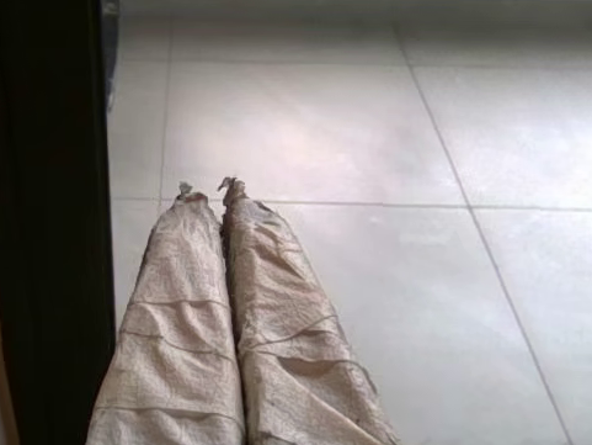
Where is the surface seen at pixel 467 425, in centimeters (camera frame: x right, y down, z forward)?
(23.5, 28.6, 117.6)

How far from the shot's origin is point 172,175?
151.8 cm

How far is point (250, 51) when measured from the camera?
1.901 m

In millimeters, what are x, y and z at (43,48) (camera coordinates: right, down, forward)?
(-162, -112, 503)

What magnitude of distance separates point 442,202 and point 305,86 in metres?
0.433

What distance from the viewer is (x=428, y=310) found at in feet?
4.394

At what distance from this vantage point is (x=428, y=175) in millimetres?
1615

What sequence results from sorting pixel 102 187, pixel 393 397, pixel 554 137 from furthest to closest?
pixel 554 137 > pixel 393 397 > pixel 102 187

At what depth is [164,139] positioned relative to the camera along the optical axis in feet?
5.261

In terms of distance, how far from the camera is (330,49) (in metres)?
1.938

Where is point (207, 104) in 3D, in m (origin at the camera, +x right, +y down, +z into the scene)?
(-0.192, -0.251, 1.713)

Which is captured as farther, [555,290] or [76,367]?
[555,290]

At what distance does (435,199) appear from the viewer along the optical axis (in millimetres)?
1564

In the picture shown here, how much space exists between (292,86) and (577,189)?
60.5 centimetres

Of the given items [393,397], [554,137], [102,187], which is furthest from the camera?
[554,137]

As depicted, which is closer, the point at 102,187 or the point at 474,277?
the point at 102,187

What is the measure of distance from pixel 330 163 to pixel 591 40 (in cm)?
86.5

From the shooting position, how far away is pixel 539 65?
198.3cm

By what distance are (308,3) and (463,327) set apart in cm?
107.6

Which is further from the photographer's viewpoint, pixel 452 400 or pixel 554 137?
pixel 554 137

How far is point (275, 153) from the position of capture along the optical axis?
1.610 m

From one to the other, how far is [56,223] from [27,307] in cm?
9.0

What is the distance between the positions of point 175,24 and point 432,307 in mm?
1014
